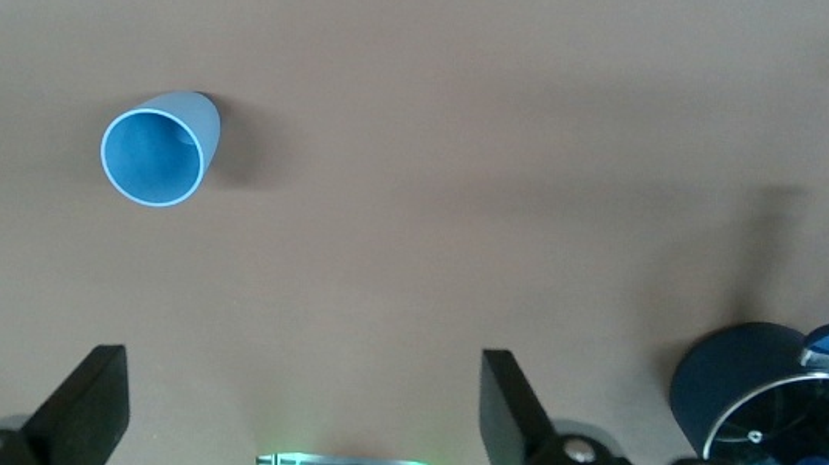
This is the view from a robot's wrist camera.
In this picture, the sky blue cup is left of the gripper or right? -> left
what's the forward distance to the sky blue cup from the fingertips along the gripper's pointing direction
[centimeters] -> 35.8
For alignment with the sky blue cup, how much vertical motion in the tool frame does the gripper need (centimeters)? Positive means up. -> +1.5
